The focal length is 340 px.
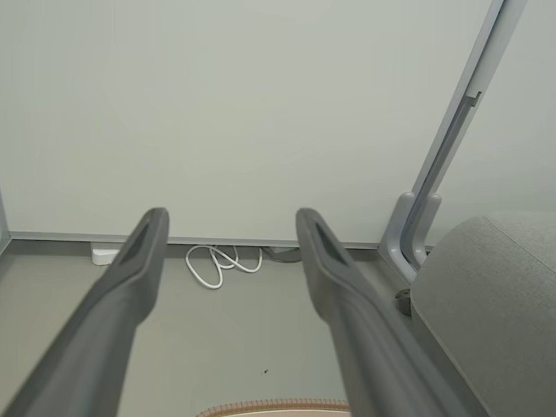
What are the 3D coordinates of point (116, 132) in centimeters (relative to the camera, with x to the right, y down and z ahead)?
(-31.4, -14.9, 62.8)

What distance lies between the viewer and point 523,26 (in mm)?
716

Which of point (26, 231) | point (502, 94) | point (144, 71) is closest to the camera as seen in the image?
point (144, 71)

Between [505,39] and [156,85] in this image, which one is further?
[505,39]

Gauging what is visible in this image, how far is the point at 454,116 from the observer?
2.646ft

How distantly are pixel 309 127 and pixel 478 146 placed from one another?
1.438 feet

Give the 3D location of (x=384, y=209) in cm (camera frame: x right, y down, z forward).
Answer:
(26.8, 0.2, 89.8)

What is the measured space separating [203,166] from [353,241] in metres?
0.451

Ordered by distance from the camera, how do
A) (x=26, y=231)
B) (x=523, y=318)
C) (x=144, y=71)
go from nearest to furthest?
(x=523, y=318) → (x=144, y=71) → (x=26, y=231)

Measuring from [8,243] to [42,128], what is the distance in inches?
13.81

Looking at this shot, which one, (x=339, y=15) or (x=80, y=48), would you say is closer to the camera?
(x=80, y=48)

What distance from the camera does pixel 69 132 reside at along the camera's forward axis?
606 millimetres

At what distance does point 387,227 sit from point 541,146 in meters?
0.426

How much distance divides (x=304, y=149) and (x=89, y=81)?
44.5cm

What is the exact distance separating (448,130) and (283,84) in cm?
41.5

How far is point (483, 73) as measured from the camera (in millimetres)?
758

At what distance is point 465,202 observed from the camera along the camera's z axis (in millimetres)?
953

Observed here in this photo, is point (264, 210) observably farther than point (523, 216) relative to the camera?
Yes

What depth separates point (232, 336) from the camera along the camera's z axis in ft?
2.258

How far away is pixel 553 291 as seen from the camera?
0.477 metres

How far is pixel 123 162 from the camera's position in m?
0.664

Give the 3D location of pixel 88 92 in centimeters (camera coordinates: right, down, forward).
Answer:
(-34.5, -21.2, 57.8)

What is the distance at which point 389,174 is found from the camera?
84.1 cm
